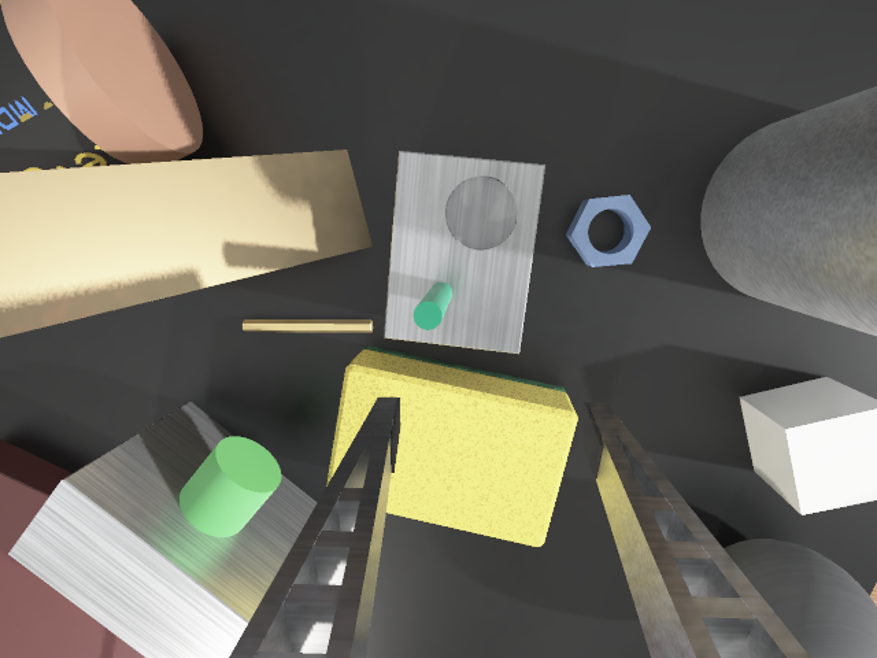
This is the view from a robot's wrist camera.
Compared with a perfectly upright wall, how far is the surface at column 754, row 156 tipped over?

1°.

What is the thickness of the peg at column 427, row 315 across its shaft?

0.8 cm.

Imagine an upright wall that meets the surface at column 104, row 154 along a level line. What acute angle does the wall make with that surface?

29°.

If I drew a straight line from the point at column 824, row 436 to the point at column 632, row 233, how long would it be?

9.9 cm.

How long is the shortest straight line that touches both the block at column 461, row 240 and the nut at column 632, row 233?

1.5 cm.

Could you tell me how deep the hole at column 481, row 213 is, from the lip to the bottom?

0.5 cm.

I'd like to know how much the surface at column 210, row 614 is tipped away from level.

0°.

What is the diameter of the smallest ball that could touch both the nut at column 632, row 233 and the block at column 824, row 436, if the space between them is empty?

7.7 cm.

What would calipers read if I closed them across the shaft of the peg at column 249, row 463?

2.8 cm.

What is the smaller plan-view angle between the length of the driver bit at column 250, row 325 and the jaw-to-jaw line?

2°.

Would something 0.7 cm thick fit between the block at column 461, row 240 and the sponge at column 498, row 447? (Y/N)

Y.

